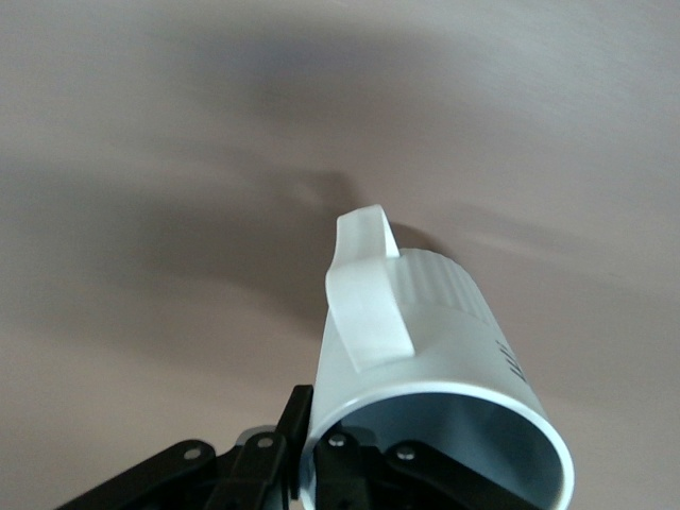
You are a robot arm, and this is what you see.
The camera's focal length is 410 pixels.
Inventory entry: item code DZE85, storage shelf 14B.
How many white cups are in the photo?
There is one white cup.
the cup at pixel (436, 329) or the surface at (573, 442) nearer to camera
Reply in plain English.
The cup at pixel (436, 329), by the look of it.
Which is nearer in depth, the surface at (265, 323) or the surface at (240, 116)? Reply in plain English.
It's the surface at (240, 116).
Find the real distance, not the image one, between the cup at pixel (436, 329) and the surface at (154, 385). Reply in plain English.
About 0.257 metres.
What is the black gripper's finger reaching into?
The gripper's finger is reaching into the open end of the white cup.
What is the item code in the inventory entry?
The item code is DZE85.
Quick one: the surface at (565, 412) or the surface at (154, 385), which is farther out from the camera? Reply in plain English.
My answer is the surface at (154, 385).
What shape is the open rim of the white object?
The open rim is round.
